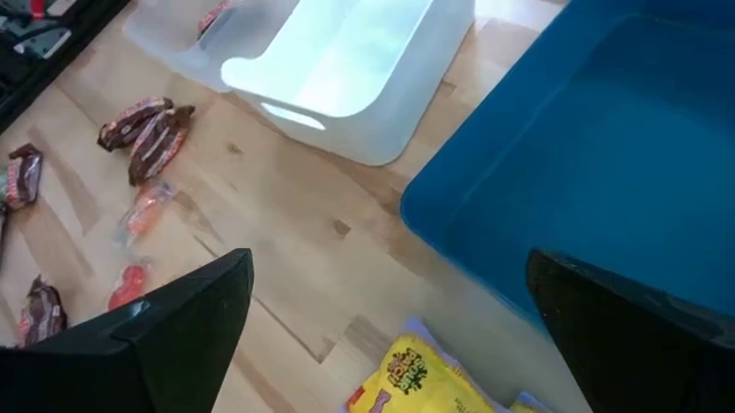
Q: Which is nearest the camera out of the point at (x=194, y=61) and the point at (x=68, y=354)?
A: point at (x=68, y=354)
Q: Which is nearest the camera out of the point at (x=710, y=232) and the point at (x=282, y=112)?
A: point at (x=710, y=232)
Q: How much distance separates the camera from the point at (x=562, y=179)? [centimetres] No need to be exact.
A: 24
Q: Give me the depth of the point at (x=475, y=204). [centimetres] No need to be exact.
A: 25
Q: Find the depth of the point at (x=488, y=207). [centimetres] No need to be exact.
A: 25
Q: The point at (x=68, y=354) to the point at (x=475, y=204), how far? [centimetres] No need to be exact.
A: 24
